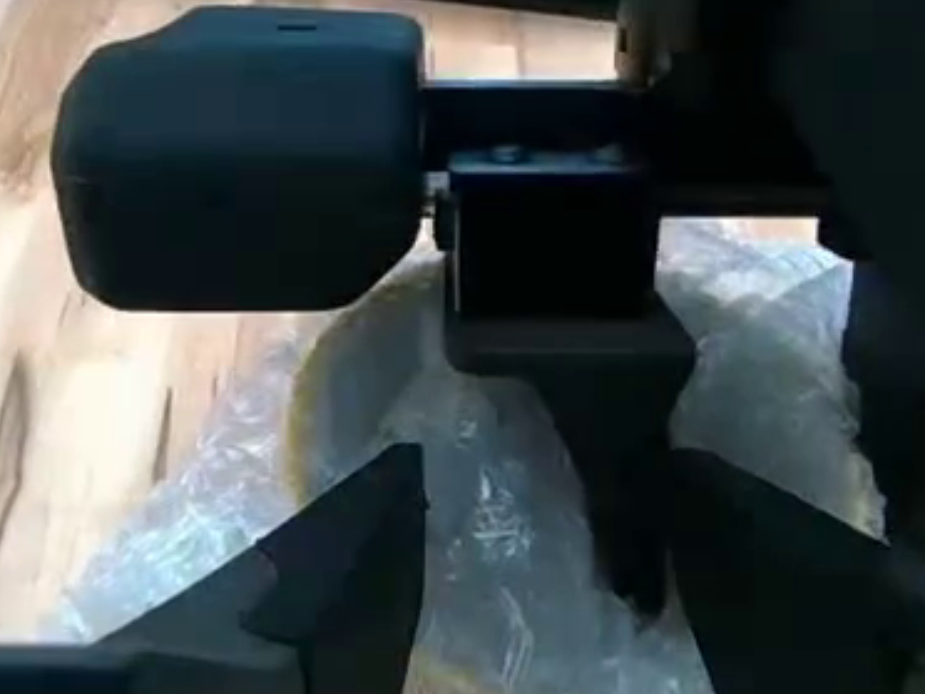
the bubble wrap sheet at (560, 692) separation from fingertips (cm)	2.6
